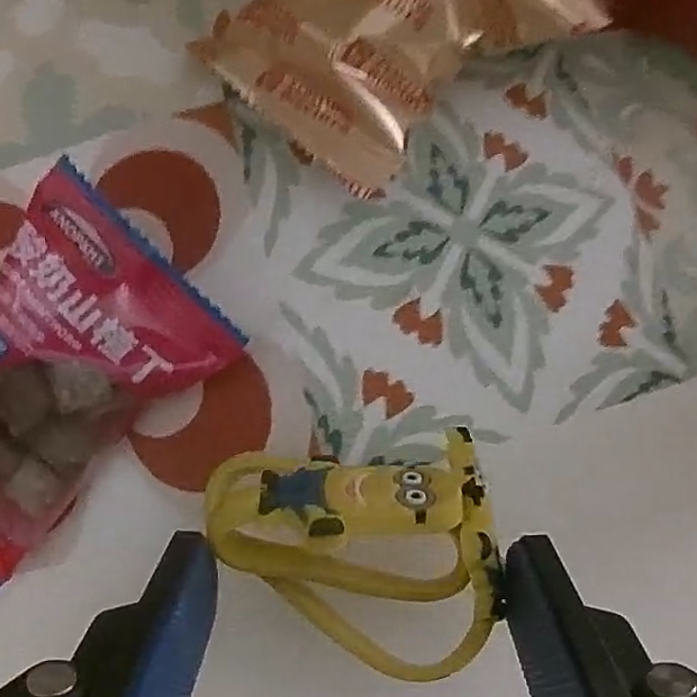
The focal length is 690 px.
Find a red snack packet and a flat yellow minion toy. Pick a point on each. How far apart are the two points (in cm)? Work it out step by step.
Red snack packet: pixel (54, 374), depth ≈ 12.6 cm
Flat yellow minion toy: pixel (370, 499), depth ≈ 11.2 cm
Gap across the image ≈ 6.5 cm
Depth gap = 12.6 − 11.2 = 1.4 cm
Distance = √(gap across the image² + depth gap²) = √(6.5² + 1.4²) = 6.6 cm
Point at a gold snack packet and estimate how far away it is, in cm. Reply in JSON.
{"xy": [401, 17], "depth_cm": 13.5}
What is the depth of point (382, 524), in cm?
11.0
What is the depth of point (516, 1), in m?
0.138
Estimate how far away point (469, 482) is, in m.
0.118
